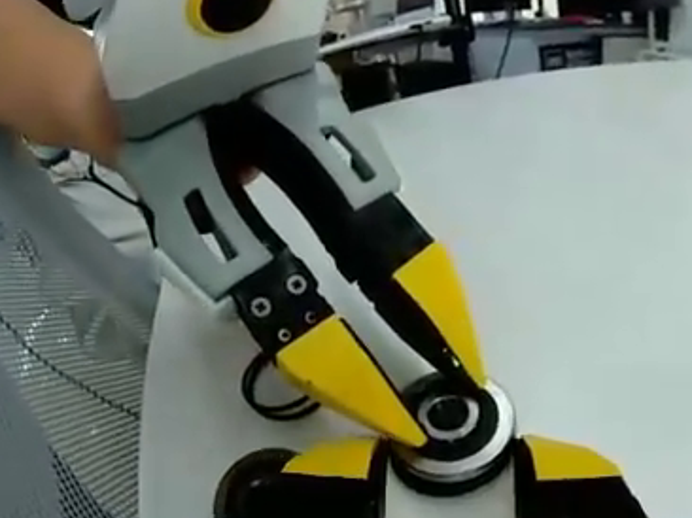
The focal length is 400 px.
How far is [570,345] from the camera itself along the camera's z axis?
14.4 cm

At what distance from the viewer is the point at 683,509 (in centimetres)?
7.3

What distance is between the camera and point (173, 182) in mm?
117

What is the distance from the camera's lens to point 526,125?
36.3 cm

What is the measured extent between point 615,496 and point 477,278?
0.464ft

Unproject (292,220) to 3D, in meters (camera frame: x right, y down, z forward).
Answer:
(-0.042, -0.029, 0.303)

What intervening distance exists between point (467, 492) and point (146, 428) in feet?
0.492

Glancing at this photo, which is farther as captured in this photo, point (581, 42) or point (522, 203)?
point (581, 42)

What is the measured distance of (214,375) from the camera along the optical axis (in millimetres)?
188

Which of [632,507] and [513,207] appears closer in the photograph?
[632,507]

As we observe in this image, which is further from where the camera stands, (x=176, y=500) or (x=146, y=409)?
(x=146, y=409)

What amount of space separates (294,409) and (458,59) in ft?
2.266

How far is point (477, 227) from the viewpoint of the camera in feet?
0.759

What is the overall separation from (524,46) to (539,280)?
1.733 metres

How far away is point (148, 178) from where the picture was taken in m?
0.115

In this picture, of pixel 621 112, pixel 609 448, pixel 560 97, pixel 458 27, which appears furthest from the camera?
pixel 458 27

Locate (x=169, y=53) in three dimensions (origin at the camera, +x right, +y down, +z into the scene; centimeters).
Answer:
(-5.1, -5.3, 9.1)

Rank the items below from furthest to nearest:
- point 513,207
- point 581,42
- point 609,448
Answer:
point 581,42 > point 513,207 > point 609,448

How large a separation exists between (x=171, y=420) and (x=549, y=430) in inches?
6.48

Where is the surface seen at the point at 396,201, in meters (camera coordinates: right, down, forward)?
(0.016, -0.019, 0.131)

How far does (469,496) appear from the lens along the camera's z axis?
109 mm

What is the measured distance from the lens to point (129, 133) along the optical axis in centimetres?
11.2

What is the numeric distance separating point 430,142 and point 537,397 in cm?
29.4
